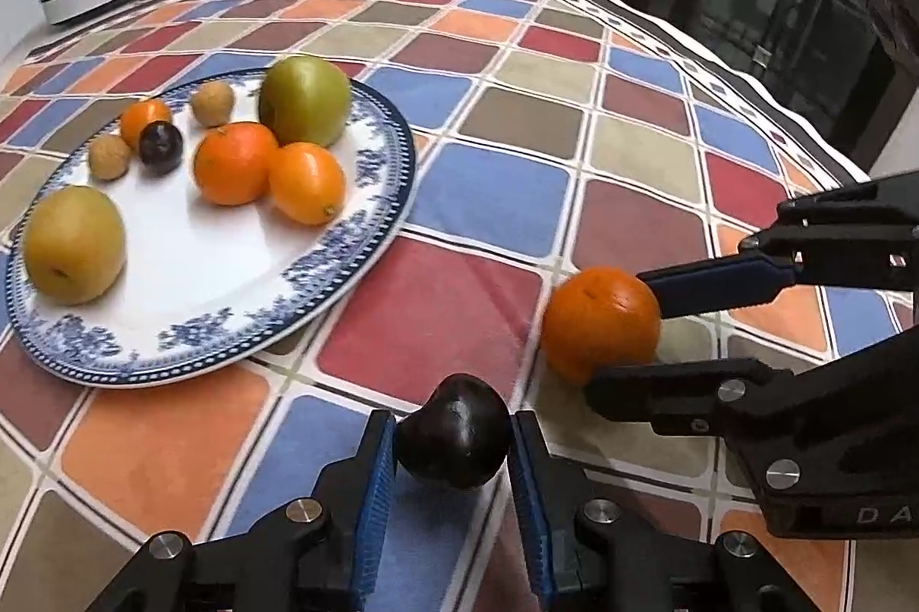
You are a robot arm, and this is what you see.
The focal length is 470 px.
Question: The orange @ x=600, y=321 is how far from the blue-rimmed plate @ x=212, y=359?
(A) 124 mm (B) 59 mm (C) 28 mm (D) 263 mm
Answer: A

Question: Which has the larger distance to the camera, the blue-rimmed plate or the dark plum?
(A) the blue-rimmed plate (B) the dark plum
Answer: A

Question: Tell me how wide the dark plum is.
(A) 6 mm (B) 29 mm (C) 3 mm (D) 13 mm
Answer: B

